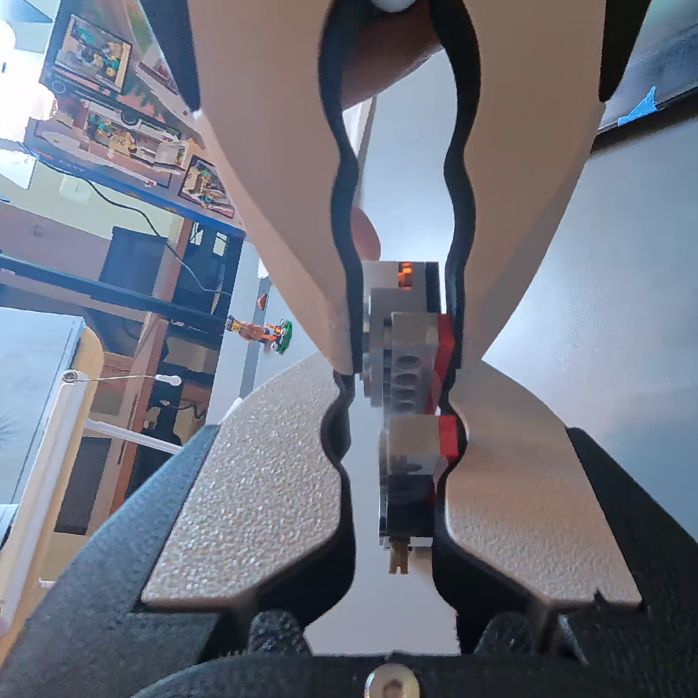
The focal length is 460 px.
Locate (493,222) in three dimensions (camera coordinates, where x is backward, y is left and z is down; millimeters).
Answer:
(-85, -27, -23)

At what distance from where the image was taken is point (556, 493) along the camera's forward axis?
0.07 m

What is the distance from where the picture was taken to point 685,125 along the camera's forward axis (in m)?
0.15

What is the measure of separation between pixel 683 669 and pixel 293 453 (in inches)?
2.62

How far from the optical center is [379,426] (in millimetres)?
262

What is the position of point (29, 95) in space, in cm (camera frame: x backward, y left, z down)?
(-53.2, 32.3, -25.7)

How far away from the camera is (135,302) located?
1616 mm

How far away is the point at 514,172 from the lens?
0.08 meters

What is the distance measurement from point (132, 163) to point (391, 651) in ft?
1.87

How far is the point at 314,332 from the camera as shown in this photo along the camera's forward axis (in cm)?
10.0

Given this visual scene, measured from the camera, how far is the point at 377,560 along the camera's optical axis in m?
0.23

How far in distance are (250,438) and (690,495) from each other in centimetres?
11.6

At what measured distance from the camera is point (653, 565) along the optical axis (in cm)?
6.1

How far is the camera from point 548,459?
0.08m

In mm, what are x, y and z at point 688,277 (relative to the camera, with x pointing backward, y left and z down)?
(-131, -104, -21)

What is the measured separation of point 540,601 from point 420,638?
0.16 meters
